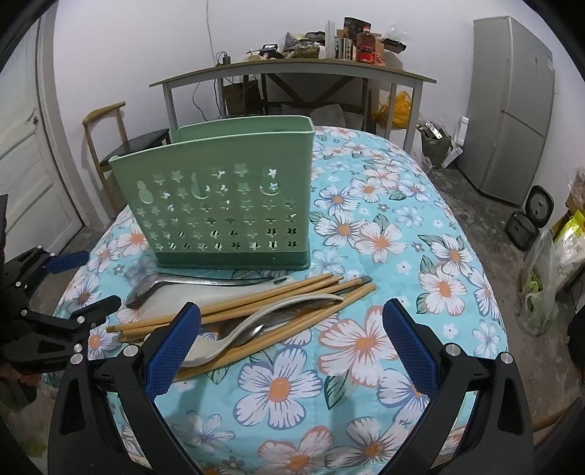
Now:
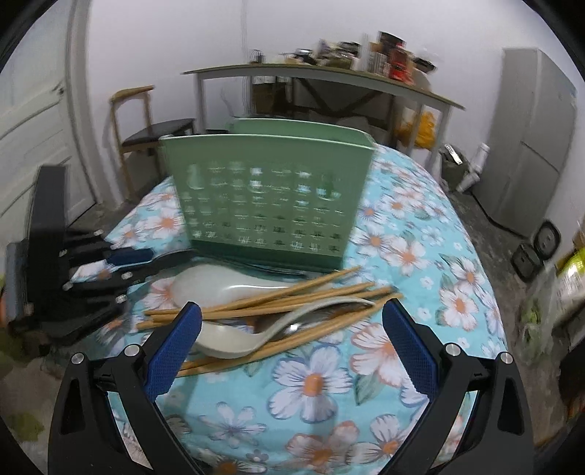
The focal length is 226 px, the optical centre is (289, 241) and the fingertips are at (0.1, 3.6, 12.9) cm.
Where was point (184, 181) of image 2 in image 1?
[136, 197]
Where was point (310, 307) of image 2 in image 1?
[270, 308]
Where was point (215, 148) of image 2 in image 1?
[157, 161]
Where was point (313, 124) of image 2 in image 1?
[255, 118]
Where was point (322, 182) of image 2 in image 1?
[263, 177]
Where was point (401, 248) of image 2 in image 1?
[373, 234]
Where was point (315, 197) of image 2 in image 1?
[260, 194]
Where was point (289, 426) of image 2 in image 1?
[257, 432]
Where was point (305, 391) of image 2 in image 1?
[271, 396]
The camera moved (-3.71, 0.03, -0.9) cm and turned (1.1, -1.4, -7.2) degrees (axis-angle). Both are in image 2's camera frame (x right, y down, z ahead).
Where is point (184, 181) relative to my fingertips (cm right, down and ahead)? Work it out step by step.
In image 1: (136, 197)
Lens distortion: too large to triangulate
Estimated depth ≈ 18.7 cm
Right of the camera ≈ -9.8 cm
Down from the camera ≈ -5.6 cm
From the fingertips = (right, down, depth) − fingertips = (-9.8, -5.6, 18.7) − (0.1, 3.6, 12.9) = (-9.9, -9.2, 5.8) cm
Between the fingers? no
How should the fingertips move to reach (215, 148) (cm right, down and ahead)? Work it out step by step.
In image 1: (157, 161)
Lens distortion: too large to triangulate
Estimated depth ≈ 16.3 cm
Right of the camera ≈ -6.0 cm
Down from the camera ≈ -7.4 cm
From the fingertips = (right, down, depth) − fingertips = (-6.0, -7.4, 16.3) − (0.1, 3.6, 12.9) = (-6.1, -11.0, 3.4) cm
Between the fingers? no
